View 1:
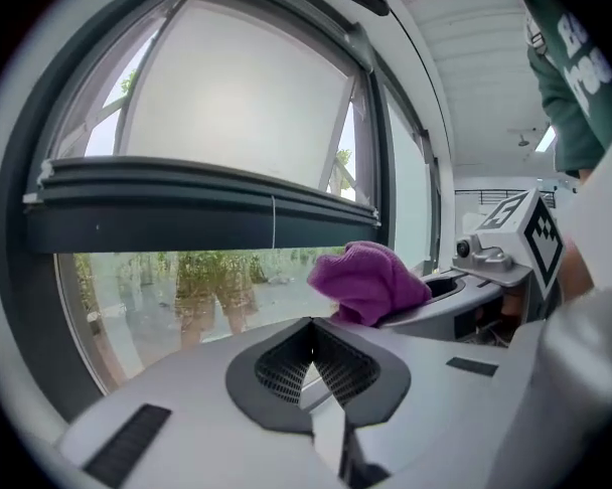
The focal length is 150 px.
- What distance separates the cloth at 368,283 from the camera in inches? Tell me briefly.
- The depth at the cloth at 368,283 is 3.9 in.
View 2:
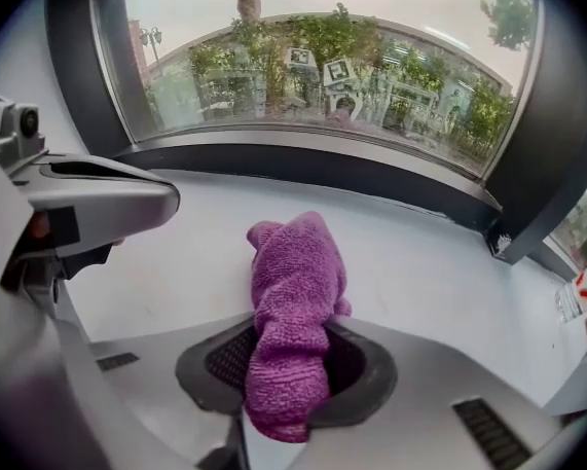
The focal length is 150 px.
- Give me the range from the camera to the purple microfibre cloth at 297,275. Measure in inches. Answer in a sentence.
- The purple microfibre cloth at 297,275 appears at a camera distance of 3.1 in.
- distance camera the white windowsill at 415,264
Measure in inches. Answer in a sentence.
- The distance from the camera to the white windowsill at 415,264 is 5.5 in.
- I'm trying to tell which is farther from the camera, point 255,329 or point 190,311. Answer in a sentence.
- Of point 255,329 and point 190,311, the more distant from the viewpoint is point 190,311.
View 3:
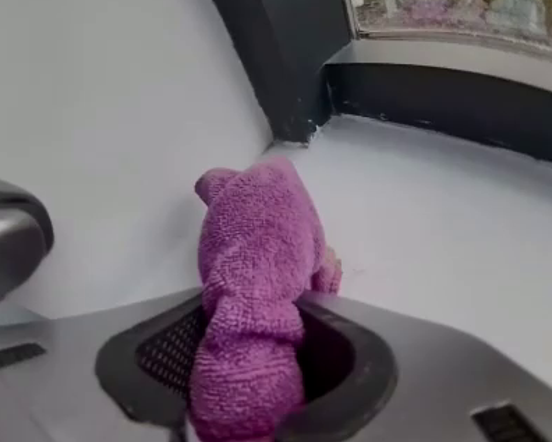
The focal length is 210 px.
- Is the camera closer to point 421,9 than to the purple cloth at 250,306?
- no
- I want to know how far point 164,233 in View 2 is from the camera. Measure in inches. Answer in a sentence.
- The distance from the camera to point 164,233 in View 2 is 6.7 in.
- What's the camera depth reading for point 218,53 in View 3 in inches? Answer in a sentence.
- From where the picture was taken, point 218,53 in View 3 is about 4.6 in away.
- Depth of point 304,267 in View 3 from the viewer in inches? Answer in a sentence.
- In camera coordinates, point 304,267 in View 3 has a depth of 3.5 in.
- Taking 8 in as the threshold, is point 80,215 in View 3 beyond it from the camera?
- no
